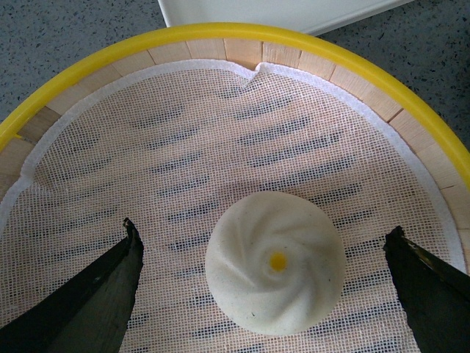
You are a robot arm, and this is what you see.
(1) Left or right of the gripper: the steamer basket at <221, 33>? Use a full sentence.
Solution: The steamer basket at <221, 33> lies to the gripper's left.
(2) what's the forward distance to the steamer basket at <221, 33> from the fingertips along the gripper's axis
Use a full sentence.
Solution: For the fingertips to be even with the steamer basket at <221, 33>, the arm must advance 2.5in.
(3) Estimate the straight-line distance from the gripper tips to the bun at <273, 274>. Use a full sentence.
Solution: Measured at the fingertips, my distance to the bun at <273, 274> is 0.5in.
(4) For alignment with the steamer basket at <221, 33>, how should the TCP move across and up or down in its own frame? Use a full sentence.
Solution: Aligning the claw with the steamer basket at <221, 33> in the gripper frame takes 0.6in left and 2.4in up.
